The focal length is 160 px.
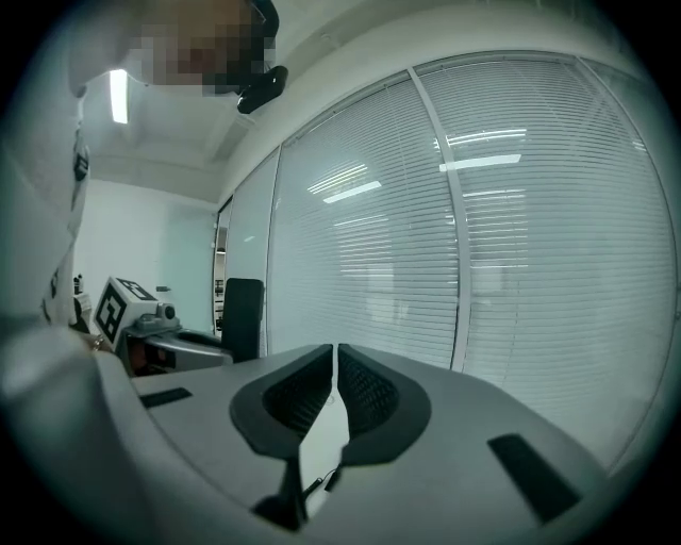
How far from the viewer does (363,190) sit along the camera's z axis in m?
0.672

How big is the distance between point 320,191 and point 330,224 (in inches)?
8.79

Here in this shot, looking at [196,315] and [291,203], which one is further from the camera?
[196,315]

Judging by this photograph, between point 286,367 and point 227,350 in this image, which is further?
point 227,350

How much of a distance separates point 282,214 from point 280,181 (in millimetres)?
308

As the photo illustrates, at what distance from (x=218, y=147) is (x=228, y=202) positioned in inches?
47.65

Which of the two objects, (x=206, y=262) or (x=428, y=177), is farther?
(x=206, y=262)

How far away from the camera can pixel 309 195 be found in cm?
88.4

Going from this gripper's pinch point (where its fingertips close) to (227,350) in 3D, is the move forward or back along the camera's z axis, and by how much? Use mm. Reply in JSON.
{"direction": "forward", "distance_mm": 40}

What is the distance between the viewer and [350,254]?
69.5 centimetres

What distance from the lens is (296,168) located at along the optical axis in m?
0.991

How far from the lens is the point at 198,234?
2.158m

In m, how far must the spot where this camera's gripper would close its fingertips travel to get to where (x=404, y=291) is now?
0.508

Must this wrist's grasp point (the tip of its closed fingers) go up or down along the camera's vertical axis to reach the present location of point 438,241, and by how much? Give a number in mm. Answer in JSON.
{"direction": "up", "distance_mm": 146}

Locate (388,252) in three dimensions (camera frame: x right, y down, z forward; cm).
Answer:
(18.2, -6.0, 59.5)

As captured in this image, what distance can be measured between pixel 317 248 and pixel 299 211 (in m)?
0.296

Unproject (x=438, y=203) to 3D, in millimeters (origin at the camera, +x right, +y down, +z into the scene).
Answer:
(342, -226, 489)

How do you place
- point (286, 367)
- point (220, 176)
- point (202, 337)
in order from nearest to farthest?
point (286, 367)
point (202, 337)
point (220, 176)

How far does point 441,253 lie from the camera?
0.486m

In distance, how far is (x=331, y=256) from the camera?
2.480 feet

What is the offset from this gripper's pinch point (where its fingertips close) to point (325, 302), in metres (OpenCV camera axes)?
(-0.069, 0.113, 0.656)

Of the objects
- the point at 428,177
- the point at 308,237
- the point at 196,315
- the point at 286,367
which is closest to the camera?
the point at 286,367

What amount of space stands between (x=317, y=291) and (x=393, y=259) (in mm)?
405

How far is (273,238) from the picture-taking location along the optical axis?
1068mm

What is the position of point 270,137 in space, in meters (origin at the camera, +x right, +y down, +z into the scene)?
(-0.737, -1.376, 1.336)

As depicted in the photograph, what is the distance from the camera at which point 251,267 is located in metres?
1.242

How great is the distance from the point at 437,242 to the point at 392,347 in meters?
0.420
